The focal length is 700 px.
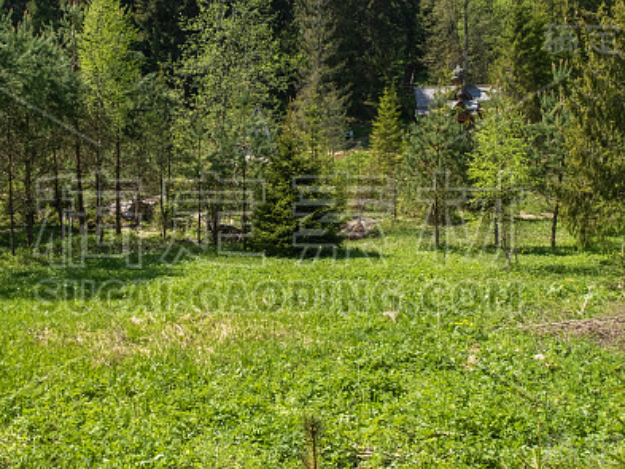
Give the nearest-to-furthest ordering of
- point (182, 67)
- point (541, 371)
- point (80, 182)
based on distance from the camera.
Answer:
point (541, 371), point (80, 182), point (182, 67)

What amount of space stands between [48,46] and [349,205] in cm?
2110

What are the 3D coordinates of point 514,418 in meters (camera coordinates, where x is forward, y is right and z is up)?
(10.59, 3.00, -2.76)

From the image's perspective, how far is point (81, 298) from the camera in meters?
22.3

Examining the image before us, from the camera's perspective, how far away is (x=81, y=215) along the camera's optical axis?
3626 centimetres

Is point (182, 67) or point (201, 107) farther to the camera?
point (182, 67)

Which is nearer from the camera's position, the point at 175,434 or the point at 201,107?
the point at 175,434

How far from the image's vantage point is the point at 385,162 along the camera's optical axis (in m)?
48.1

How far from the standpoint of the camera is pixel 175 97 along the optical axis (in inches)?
1545

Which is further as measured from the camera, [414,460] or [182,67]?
[182,67]

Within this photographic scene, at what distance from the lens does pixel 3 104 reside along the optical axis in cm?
2763

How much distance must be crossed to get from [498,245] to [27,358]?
23835 mm

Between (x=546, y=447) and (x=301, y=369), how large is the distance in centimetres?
562

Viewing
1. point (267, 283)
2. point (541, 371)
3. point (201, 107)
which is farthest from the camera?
point (201, 107)

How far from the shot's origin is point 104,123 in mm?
36524

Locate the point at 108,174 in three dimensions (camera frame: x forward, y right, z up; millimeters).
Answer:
(38165, -11320, 3340)

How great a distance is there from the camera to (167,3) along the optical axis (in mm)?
59739

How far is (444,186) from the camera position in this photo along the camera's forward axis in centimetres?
3501

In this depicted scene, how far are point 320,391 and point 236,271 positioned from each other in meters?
15.2

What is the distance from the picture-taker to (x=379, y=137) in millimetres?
48798

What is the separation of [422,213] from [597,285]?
64.7 ft

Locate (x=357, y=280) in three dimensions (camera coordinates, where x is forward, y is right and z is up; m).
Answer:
(24.28, 1.51, -1.61)

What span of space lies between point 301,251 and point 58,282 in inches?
504
